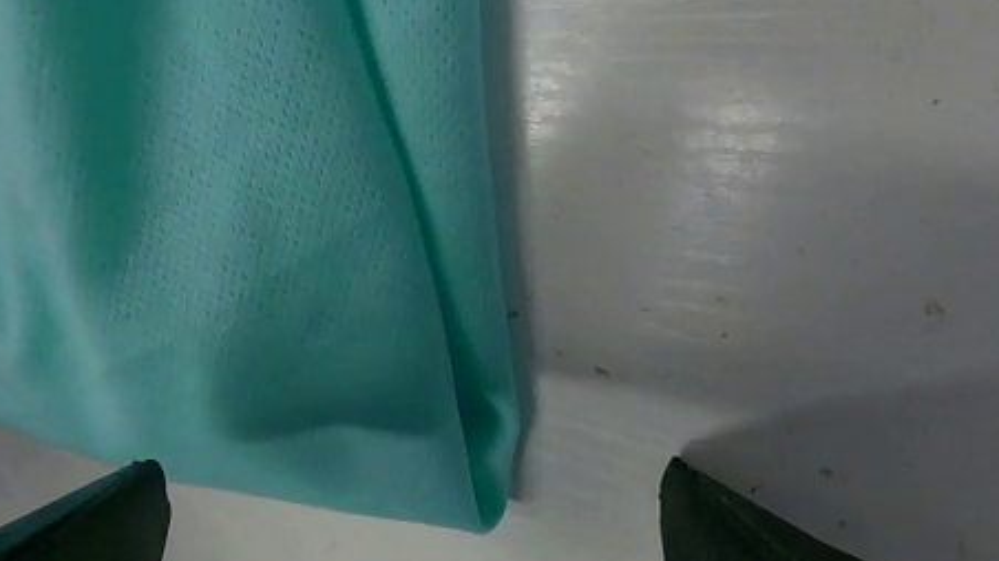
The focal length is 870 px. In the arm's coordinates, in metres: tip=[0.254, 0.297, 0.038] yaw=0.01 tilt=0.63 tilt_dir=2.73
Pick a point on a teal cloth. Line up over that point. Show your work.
Teal cloth: at (138, 122)
Spot straight below the gripper: (441, 455)
Offset right in the image ≈ -0.046 m
Offset up in the image ≈ 0.056 m
Image right, in the arm's axes = (cos(yaw), sin(yaw)) = (cos(0.01), sin(0.01)) = (1.000, 0.010)
Image up, in the arm's axes = (-sin(yaw), cos(yaw)) = (-0.010, 1.000)
Move = offset right · image right + offset up · image up = -0.046 · (1.000, 0.010) + 0.056 · (-0.010, 1.000) = (-0.047, 0.056) m
New position = tip + move = (0.254, 0.297) + (-0.047, 0.056) = (0.207, 0.353) m
Distance to move = √((-0.047)² + 0.056²) = 0.073 m
Lined up before the move (within 0.02 m)? 0.073 ≥ 0.02, so no
